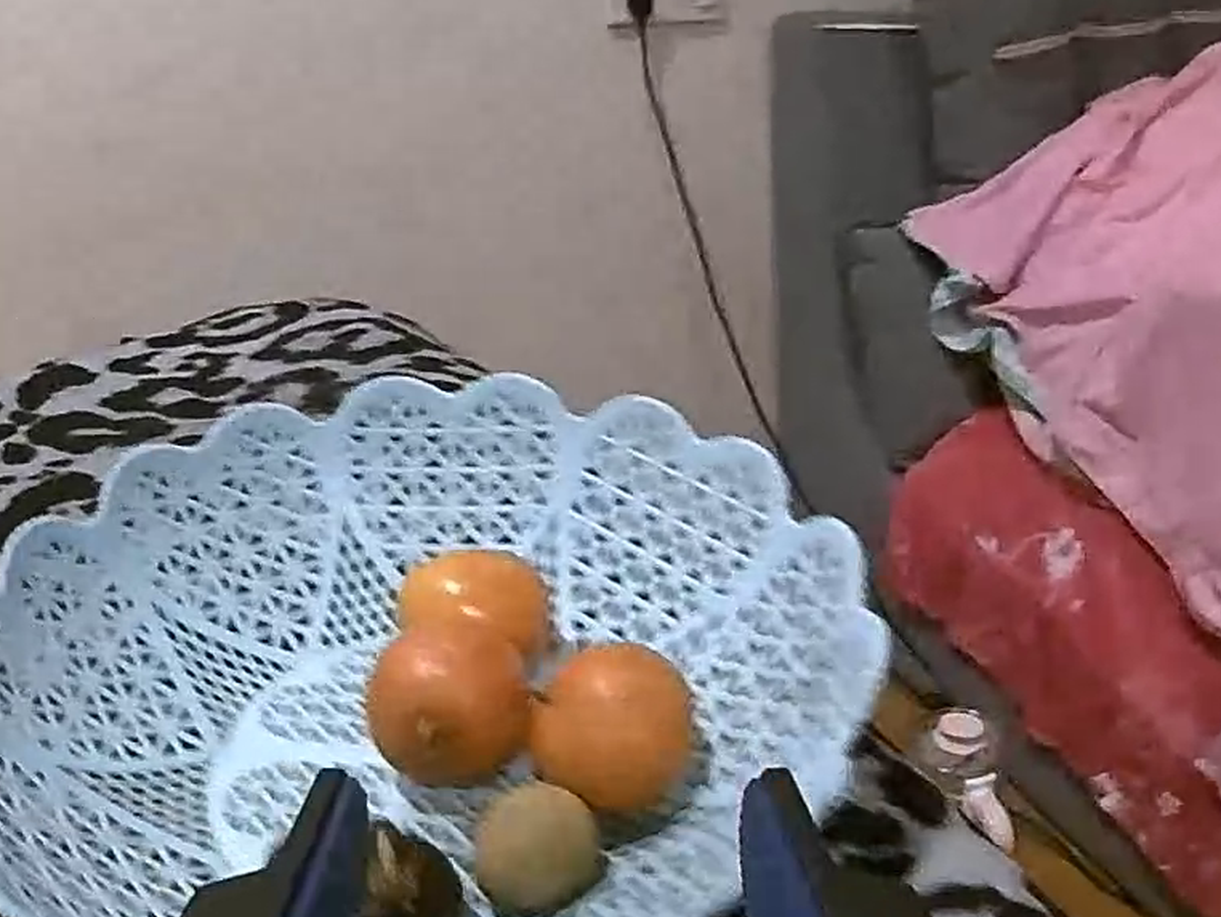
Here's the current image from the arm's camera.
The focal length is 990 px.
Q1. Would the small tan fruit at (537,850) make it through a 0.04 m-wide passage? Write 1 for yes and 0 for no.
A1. 1

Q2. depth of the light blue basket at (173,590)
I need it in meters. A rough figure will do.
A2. ~0.27 m.

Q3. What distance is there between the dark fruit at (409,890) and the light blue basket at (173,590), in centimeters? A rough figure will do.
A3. ~13 cm.

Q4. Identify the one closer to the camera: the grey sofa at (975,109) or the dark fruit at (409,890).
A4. The dark fruit.

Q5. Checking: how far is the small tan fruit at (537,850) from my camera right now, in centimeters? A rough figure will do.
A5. ~20 cm.

